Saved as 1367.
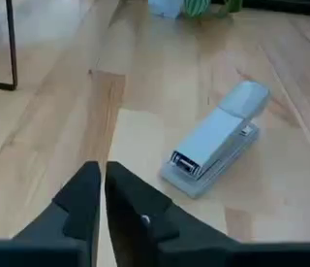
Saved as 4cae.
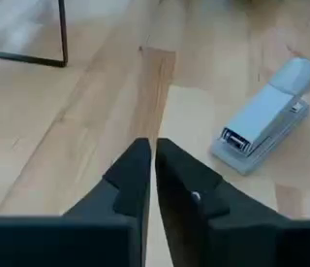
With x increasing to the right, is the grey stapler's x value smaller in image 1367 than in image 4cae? Yes.
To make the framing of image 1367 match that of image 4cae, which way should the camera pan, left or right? Left.
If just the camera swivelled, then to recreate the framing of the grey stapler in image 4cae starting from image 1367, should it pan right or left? Left.
